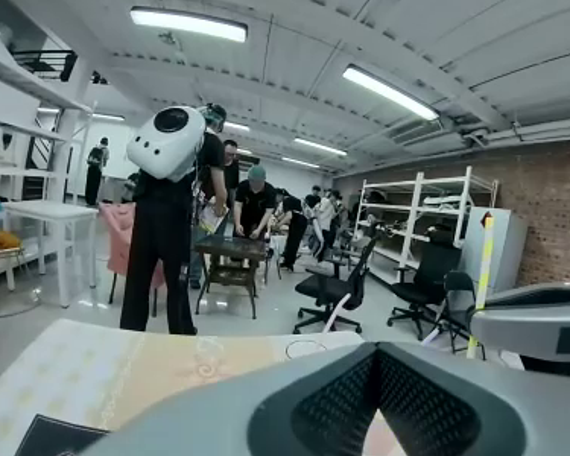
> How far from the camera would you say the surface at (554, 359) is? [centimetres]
Its depth is about 6.2 cm.
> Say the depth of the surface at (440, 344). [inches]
It's 71.1 in away.
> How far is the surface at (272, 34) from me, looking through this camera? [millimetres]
About 2282 mm from the camera.
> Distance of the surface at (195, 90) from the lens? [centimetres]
Somewhere near 432.2 cm.
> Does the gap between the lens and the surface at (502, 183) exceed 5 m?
No
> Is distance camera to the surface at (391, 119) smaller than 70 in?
No
